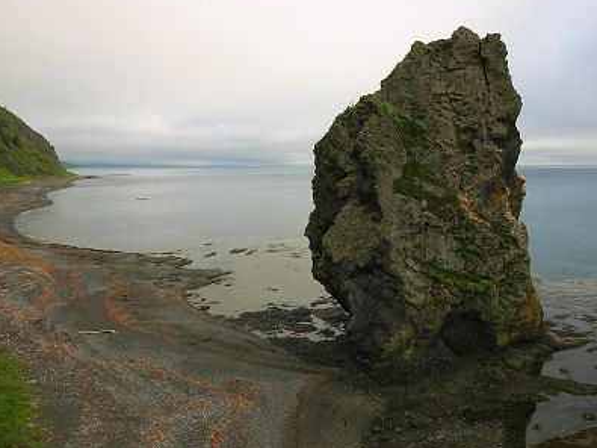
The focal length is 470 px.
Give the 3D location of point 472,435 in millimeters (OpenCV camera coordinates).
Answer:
(8855, 10661, 23164)

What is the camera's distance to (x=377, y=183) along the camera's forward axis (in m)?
30.1

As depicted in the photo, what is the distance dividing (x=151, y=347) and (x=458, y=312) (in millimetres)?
20982

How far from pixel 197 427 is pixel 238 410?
245cm

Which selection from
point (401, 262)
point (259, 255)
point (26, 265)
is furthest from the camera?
point (259, 255)

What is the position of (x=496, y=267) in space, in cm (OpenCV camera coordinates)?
(1351, 292, 3060)

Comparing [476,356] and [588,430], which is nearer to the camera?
[588,430]

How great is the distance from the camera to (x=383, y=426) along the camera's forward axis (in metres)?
24.3

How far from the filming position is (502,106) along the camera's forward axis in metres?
34.8

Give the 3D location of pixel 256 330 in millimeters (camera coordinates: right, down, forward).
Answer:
(-3250, 8696, 39573)

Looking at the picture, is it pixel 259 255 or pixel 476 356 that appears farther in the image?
pixel 259 255

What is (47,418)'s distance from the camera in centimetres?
2415

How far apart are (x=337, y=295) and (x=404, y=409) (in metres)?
11.7

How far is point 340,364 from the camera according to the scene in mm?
31621

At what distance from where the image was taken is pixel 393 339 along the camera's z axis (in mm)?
28162

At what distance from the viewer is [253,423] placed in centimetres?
2450

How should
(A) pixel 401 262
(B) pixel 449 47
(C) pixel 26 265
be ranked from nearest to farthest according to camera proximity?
1. (A) pixel 401 262
2. (B) pixel 449 47
3. (C) pixel 26 265

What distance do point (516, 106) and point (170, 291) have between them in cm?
3765

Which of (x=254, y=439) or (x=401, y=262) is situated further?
(x=401, y=262)

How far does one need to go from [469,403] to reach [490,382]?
3.09m

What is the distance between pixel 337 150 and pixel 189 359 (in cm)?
1753

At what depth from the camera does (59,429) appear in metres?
23.3

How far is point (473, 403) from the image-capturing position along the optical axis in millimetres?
26038
